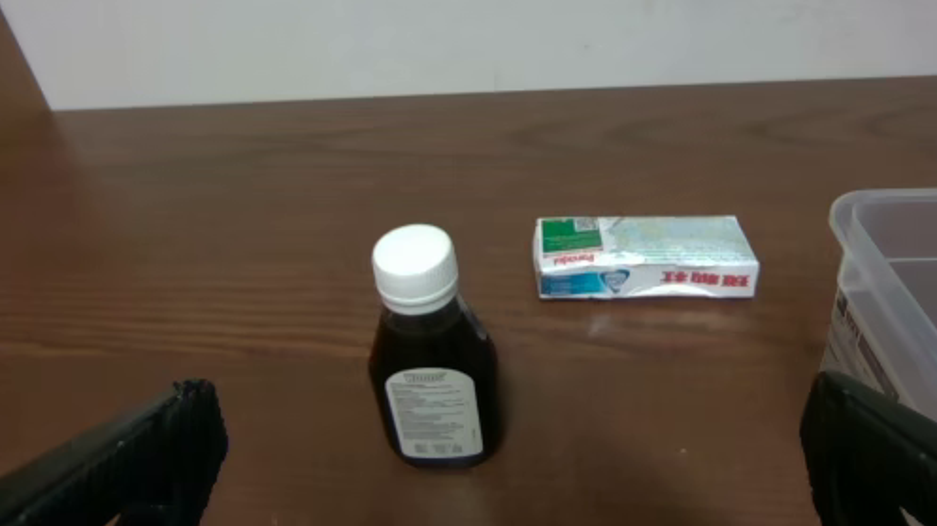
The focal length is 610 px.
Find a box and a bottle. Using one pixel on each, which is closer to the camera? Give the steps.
Box: pixel (604, 257), depth ≈ 33.6 cm
Bottle: pixel (432, 359), depth ≈ 23.3 cm
Comparison: 23.3 < 33.6
Closer: bottle
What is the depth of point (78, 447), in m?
0.069
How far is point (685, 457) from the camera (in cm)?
26.4
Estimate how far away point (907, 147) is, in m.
0.466
